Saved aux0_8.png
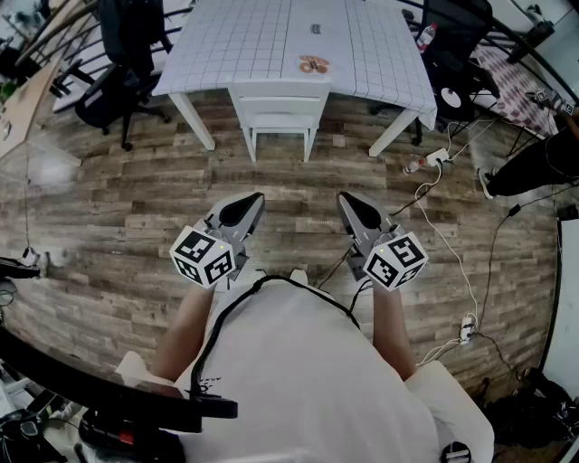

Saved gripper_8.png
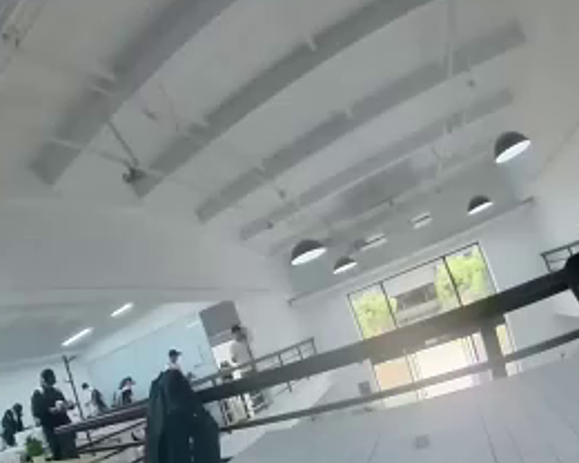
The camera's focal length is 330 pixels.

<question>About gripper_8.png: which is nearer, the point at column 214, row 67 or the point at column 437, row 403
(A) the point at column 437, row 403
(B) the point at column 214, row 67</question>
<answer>(A)</answer>
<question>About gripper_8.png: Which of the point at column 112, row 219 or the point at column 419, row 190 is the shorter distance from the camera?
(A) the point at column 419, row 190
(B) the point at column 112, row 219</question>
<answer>(B)</answer>
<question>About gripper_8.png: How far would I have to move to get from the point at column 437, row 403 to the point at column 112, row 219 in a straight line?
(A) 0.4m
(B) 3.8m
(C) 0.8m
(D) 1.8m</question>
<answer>(B)</answer>
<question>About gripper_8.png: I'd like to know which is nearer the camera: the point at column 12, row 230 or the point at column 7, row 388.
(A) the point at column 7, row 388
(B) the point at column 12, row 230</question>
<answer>(B)</answer>
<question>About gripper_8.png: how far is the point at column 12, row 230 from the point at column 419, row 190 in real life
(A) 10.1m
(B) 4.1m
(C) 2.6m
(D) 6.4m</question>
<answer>(D)</answer>
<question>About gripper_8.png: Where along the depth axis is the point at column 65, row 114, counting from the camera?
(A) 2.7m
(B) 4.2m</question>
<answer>(A)</answer>
